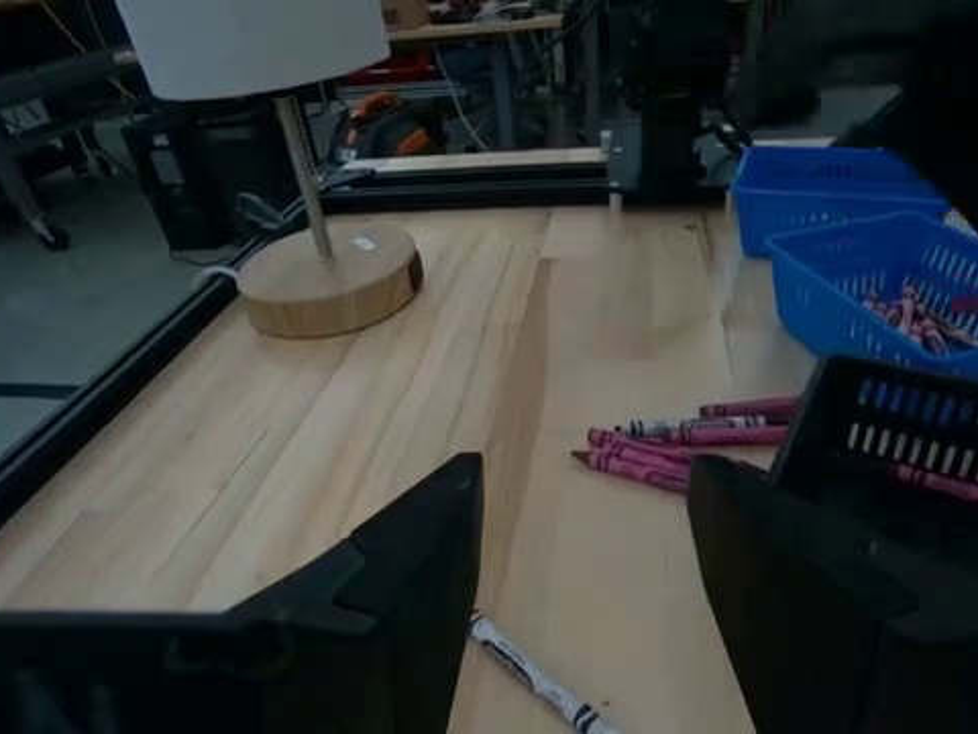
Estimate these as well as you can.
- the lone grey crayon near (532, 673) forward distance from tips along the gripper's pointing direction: 99 millimeters
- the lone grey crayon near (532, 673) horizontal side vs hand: left
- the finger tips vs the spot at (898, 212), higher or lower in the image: lower
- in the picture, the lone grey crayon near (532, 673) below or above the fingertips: below
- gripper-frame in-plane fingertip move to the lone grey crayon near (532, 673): left: 10 millimeters / down: 137 millimeters
